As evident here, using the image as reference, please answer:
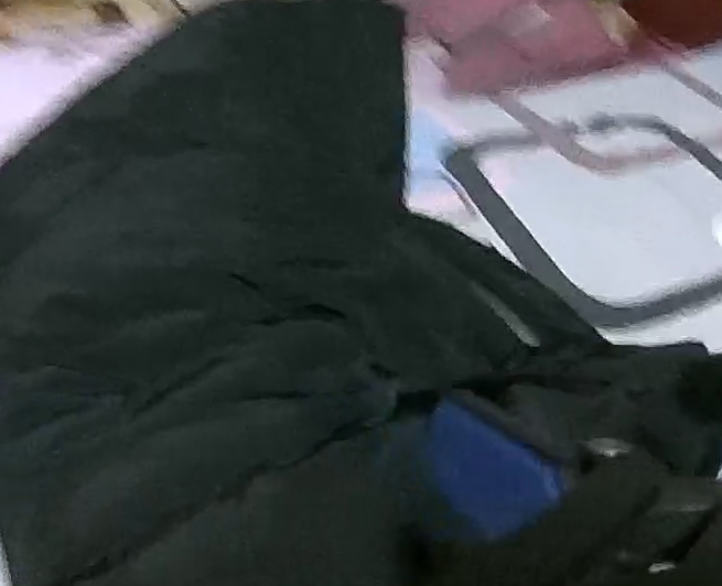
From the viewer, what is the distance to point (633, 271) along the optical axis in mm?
487

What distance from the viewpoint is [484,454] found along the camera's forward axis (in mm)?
129

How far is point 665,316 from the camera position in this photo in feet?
1.480

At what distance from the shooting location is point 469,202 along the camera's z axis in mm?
545

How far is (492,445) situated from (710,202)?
0.523m

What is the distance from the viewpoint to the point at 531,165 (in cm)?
59.8

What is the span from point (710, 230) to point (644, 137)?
0.158 metres

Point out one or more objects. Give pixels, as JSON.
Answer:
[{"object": "black padded zip jacket", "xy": [187, 292]}]

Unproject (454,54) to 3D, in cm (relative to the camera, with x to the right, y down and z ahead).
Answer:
(17.4, -40.9, 139.2)

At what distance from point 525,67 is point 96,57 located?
847mm

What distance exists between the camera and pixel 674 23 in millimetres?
1509

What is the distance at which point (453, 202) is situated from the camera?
0.545 metres

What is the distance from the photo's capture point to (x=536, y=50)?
4.666ft

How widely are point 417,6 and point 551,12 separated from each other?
0.254 m

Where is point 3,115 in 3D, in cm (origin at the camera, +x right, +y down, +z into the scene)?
(-34.3, -17.1, 72.8)
